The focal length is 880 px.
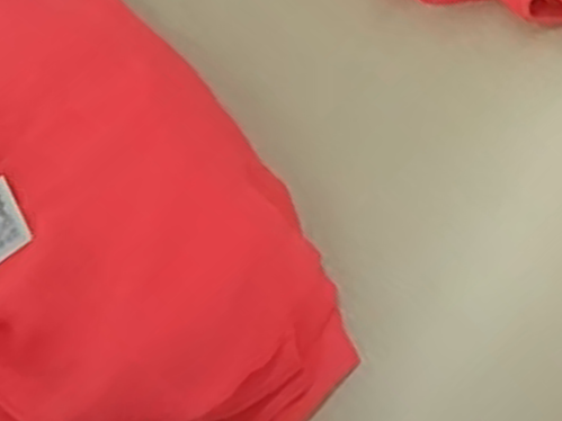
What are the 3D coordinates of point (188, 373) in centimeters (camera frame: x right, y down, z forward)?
(-5.1, 9.6, 55.5)

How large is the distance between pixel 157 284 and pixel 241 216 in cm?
7.2

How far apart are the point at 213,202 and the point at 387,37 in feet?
0.693

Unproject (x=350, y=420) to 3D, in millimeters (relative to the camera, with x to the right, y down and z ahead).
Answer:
(64, 185, 796)

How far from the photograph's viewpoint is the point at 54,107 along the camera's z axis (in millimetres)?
604

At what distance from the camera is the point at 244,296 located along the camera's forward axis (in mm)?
584

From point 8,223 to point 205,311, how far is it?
137mm

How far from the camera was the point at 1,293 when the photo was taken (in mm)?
592

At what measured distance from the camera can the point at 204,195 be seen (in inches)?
23.33

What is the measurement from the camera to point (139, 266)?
22.41 inches

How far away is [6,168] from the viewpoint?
1.982ft

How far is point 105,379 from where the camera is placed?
0.551m

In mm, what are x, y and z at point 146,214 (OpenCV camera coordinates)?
(-80, 1, 580)

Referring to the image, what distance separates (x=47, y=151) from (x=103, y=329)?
122 millimetres

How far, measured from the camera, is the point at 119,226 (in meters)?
0.578

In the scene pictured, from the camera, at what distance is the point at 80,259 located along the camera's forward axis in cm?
57.5
